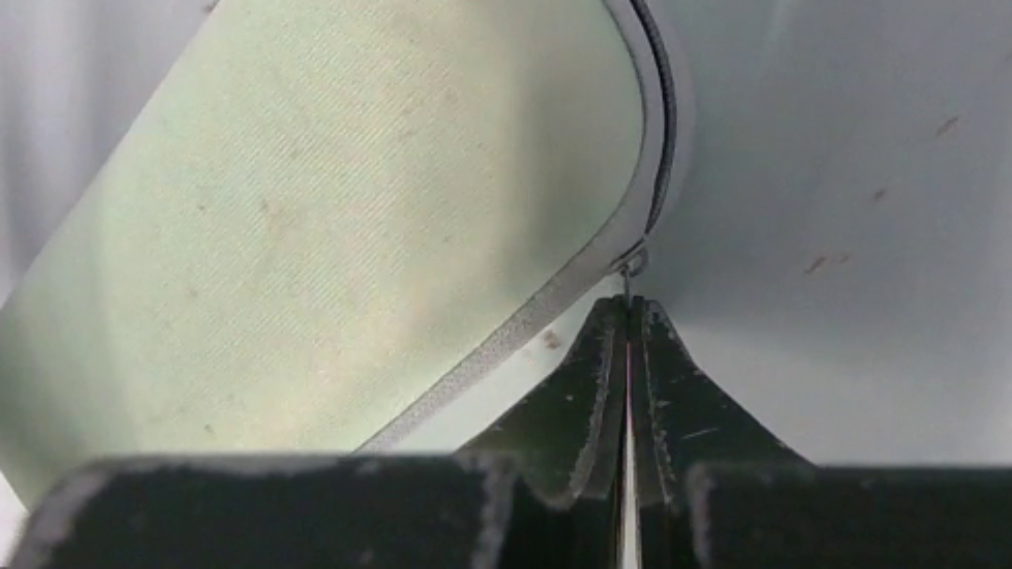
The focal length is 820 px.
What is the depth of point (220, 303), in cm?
15.4
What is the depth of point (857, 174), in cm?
14.6
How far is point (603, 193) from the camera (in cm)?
12.7
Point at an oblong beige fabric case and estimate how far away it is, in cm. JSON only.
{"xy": [404, 145], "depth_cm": 13.3}
